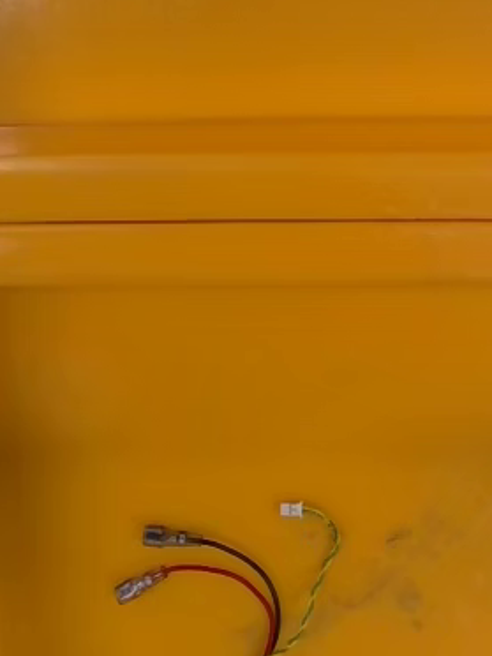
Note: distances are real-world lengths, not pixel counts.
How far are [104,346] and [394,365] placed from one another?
0.100 m

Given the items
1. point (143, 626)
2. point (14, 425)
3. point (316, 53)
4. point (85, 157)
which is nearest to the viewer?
point (85, 157)

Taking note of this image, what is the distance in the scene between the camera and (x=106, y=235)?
0.538 ft

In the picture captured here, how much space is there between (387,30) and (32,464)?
0.191 metres

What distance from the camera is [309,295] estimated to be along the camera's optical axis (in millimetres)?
232

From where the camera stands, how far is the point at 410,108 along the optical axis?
21.3 cm

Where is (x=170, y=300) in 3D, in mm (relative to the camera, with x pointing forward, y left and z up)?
(235, 25, 9)

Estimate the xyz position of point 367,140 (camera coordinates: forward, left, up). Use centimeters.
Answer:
(18.0, -3.1, 4.8)

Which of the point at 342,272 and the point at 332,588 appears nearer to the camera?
the point at 342,272

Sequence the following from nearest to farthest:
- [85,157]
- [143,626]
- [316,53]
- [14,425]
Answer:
[85,157], [316,53], [14,425], [143,626]

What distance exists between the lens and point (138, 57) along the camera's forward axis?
0.212m

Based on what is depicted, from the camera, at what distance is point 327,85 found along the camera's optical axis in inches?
8.34

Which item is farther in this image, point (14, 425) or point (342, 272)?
point (14, 425)

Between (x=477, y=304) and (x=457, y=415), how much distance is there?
1.60 inches

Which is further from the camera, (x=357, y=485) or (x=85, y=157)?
(x=357, y=485)

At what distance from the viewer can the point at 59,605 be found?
27.7cm

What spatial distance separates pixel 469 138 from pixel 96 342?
0.136m

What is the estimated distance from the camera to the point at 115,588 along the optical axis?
0.272 m

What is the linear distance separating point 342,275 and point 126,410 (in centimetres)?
11.4

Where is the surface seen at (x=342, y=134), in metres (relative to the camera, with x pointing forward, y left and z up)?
(0.190, -0.026, 0.052)

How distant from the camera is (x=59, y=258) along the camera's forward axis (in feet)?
0.545

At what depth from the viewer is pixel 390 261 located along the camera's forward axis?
163 mm

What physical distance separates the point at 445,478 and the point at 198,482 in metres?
0.090
